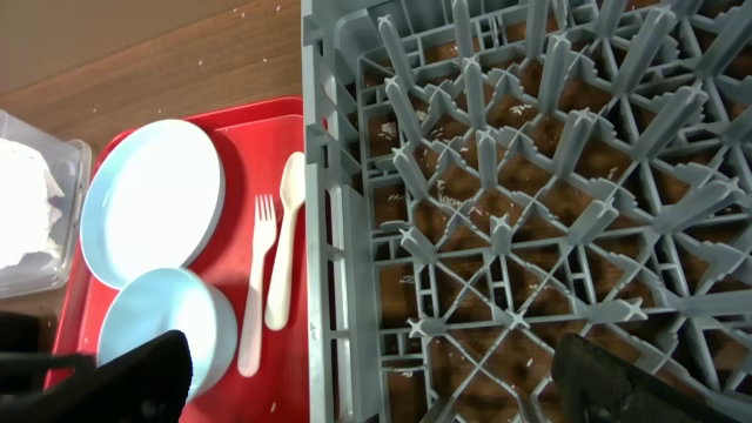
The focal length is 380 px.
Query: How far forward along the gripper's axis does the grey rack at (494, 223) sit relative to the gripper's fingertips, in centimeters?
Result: 14.3 centimeters
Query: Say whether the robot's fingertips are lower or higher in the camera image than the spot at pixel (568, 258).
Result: lower
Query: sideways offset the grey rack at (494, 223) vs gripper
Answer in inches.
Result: 3.0 inches to the right
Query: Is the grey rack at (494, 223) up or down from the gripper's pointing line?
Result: down
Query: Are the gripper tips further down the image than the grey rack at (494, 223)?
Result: yes
